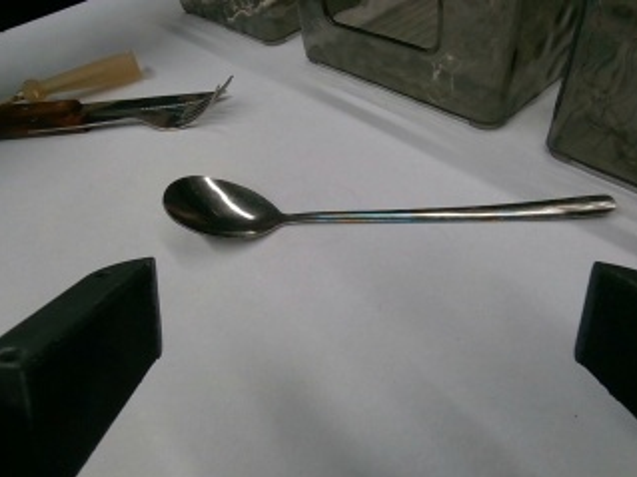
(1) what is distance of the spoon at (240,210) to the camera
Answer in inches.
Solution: 7.4 inches
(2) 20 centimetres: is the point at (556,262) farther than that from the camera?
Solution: No
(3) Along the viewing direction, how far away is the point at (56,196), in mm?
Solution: 239 millimetres
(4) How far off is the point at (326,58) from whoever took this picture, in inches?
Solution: 10.8 inches
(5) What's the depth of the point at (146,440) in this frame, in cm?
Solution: 13.8 centimetres
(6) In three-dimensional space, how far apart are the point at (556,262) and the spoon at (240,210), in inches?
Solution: 4.9 inches
